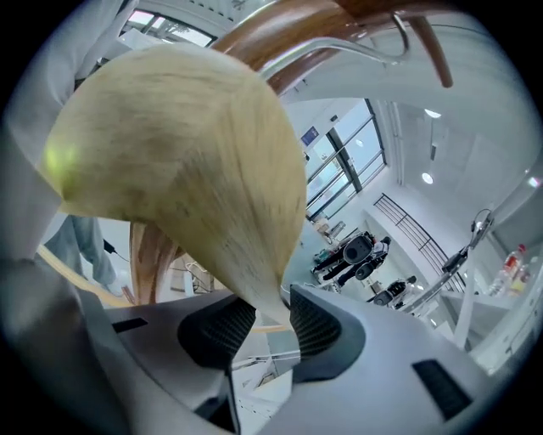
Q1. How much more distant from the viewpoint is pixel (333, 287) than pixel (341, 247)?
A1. 1.6 ft.

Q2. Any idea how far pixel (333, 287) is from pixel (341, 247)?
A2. I get 3.8 ft.

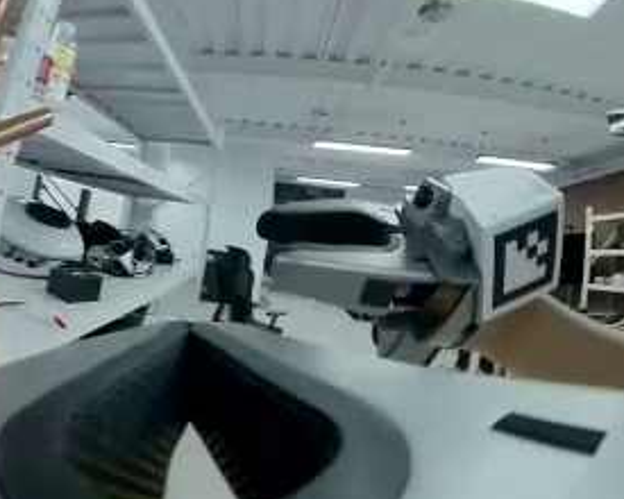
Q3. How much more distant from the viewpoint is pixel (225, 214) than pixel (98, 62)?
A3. 14.6 ft.

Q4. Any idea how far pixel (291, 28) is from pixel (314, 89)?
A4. I get 3.9 ft.

